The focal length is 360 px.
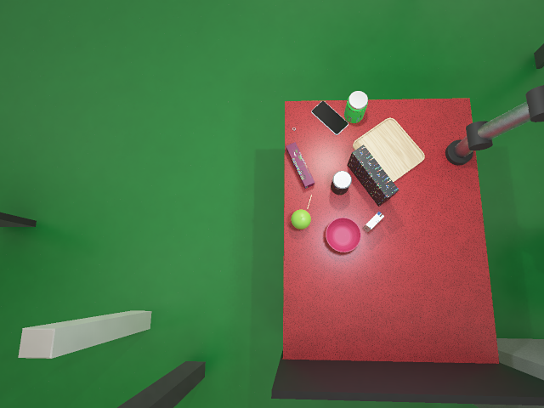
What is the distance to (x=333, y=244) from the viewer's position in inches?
56.87

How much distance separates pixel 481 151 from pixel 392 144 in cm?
104.1

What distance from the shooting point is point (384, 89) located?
7.688ft

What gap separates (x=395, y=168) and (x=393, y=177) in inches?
1.50

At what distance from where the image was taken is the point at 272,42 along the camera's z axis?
248.4 centimetres

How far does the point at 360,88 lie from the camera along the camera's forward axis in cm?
235.8

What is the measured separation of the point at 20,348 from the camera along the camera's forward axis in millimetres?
1312

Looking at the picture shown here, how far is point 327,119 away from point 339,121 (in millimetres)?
52

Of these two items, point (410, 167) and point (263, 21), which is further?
point (263, 21)

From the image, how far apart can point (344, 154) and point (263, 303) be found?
104.9 centimetres

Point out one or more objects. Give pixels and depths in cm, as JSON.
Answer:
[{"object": "phone", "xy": [330, 117], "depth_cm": 157.0}, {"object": "jar", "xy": [356, 106], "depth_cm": 143.3}, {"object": "box", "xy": [371, 176], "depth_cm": 134.9}, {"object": "bowl", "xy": [343, 235], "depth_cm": 146.0}]

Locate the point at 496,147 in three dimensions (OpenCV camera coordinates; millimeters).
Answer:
(1396, -351, 2202)

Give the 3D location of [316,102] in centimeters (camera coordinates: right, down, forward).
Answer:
(19.9, -45.1, 159.9)

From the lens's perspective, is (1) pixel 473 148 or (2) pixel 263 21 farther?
(2) pixel 263 21

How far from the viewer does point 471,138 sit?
1.299m

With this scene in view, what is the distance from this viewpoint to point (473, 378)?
110.5 centimetres

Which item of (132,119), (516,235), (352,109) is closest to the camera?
(352,109)

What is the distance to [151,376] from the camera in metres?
2.079
